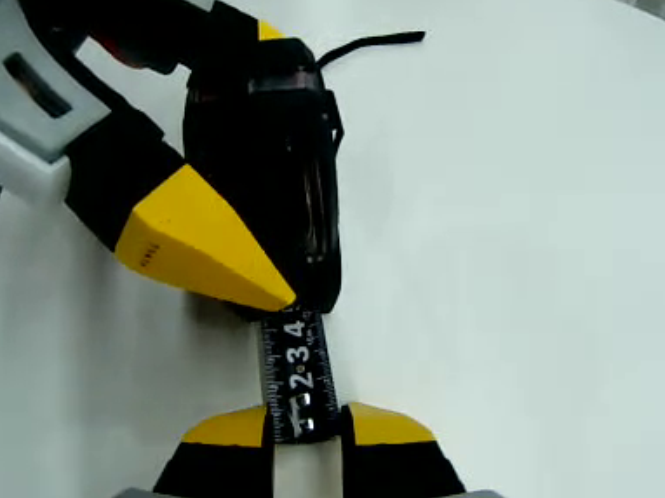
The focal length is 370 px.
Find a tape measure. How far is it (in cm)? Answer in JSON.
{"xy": [300, 394], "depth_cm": 11.4}
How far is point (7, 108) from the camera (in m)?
0.061
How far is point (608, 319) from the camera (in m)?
0.130
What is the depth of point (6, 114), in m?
0.060
